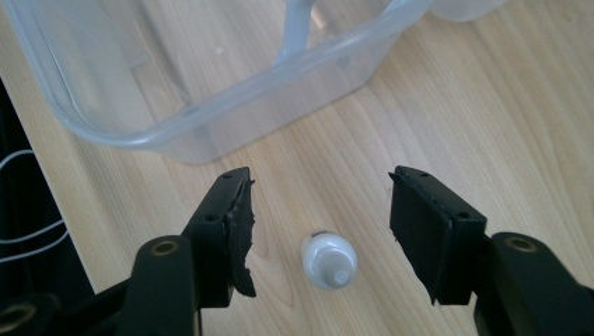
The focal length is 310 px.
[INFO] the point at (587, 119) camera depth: 9.2 in
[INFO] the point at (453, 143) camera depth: 9.0 in
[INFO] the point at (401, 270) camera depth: 8.5 in
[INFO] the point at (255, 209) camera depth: 8.6 in
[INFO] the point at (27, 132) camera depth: 8.8 in
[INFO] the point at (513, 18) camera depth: 9.5 in
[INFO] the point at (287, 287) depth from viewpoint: 8.4 in
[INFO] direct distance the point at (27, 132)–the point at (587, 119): 16.7 in
